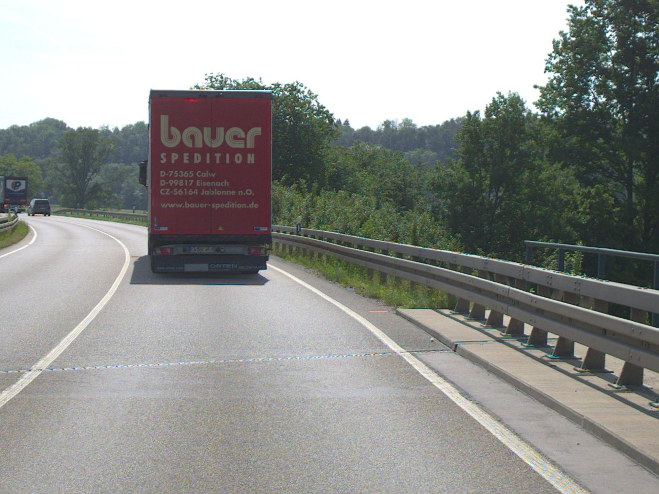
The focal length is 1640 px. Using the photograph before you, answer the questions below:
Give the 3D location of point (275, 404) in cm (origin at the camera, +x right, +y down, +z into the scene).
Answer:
(-42, 122, 1287)

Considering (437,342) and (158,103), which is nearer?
(437,342)

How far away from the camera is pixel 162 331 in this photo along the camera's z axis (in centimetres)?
1954

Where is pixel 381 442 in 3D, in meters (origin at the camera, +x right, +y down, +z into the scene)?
(0.35, 1.29, 10.95)

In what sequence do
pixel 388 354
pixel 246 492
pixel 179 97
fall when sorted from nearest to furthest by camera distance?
1. pixel 246 492
2. pixel 388 354
3. pixel 179 97

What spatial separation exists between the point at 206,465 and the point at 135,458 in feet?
1.56

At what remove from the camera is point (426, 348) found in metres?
18.1

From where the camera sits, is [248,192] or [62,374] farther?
[248,192]

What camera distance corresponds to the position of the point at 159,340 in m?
18.6

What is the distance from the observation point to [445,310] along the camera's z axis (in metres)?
23.3

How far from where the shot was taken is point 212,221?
110 ft

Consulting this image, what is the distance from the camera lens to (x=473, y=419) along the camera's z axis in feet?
39.2

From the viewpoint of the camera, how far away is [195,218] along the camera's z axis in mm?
33364

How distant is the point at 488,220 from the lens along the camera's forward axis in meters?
77.5

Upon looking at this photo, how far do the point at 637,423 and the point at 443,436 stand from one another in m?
1.41

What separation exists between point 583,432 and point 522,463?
1579 mm

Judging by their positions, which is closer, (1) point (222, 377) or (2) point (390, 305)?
(1) point (222, 377)

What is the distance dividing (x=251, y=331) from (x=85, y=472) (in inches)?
404

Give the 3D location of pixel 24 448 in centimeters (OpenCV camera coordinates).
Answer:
(-193, 127, 1037)

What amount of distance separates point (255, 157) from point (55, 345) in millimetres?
16126

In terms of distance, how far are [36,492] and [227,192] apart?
24723mm

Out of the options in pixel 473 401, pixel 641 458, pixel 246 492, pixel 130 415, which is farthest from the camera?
pixel 473 401

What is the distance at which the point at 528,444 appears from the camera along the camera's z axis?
10.8 m
